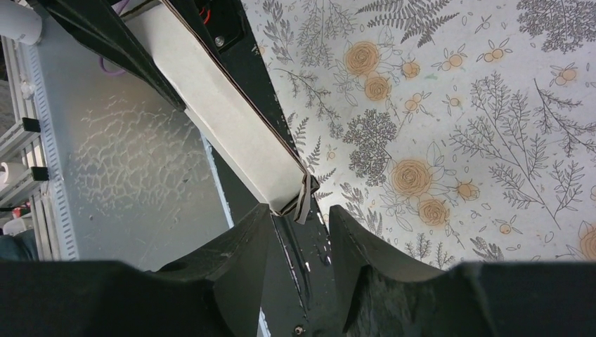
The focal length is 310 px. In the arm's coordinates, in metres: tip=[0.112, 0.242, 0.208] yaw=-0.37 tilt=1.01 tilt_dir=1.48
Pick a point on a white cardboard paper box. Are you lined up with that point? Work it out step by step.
White cardboard paper box: at (268, 168)
Going straight down, the gripper lands at: (303, 208)
Error right in the image ≈ -0.014 m
Error up in the image ≈ 0.020 m
Image right, in the arm's axes = (cos(yaw), sin(yaw)) = (cos(-0.37), sin(-0.37)) = (0.932, -0.362)
Image up, in the arm's axes = (-sin(yaw), cos(yaw)) = (0.362, 0.932)
Move = error right × image right + error up × image up = -0.014 × (0.932, -0.362) + 0.020 × (0.362, 0.932) = (-0.006, 0.024) m
Goal = tip + move = (0.112, 0.242) + (-0.006, 0.024) = (0.106, 0.266) m
Length of the move = √((-0.006)² + 0.024²) = 0.025 m
Lined up (within 0.02 m)? 0.025 ≥ 0.02, so no
